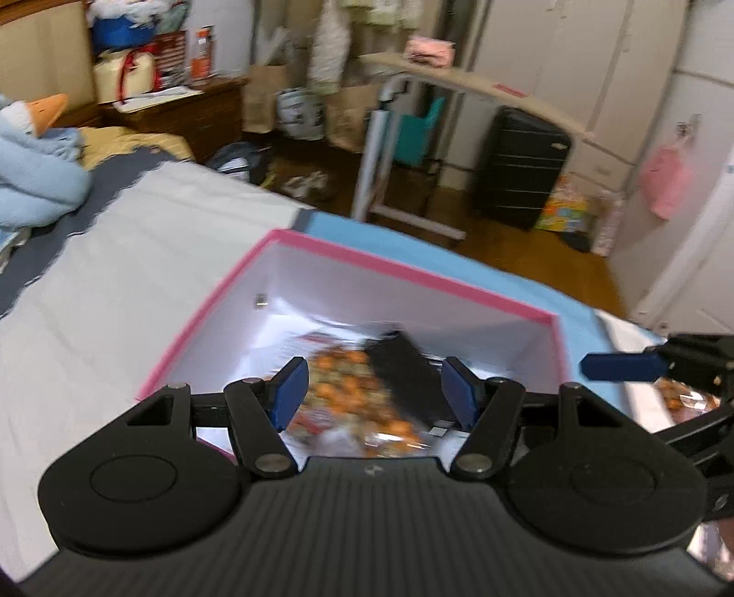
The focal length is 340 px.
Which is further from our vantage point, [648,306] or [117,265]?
[648,306]

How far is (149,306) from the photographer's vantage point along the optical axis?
1.074 feet

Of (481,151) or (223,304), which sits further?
(481,151)

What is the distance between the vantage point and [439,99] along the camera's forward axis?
1.260 m

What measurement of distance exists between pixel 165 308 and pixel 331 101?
1186mm

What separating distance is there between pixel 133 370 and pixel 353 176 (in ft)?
4.493

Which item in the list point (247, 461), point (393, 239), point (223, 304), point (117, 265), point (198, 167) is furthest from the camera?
point (198, 167)

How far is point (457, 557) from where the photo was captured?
0.037m

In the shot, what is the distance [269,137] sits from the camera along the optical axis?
60.64 inches

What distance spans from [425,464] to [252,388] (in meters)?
0.058

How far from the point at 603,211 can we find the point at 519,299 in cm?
150.7

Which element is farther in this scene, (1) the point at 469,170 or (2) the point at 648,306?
(1) the point at 469,170

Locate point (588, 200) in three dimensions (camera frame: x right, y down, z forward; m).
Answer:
(1.145, -0.437, 1.508)

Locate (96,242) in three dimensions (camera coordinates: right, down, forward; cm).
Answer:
(-39.8, -5.9, 37.2)

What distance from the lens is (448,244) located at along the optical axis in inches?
51.61

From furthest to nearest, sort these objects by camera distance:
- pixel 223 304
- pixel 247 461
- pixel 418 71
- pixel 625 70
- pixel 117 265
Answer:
pixel 625 70
pixel 418 71
pixel 117 265
pixel 223 304
pixel 247 461

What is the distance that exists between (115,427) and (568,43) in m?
1.760

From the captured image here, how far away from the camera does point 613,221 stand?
1.425 metres

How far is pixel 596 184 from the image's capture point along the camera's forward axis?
145.5 centimetres

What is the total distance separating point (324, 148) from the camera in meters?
1.572

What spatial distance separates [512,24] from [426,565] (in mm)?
1658

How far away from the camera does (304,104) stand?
1291 millimetres

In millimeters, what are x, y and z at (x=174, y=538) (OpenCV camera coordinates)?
(-32, 41, 36)
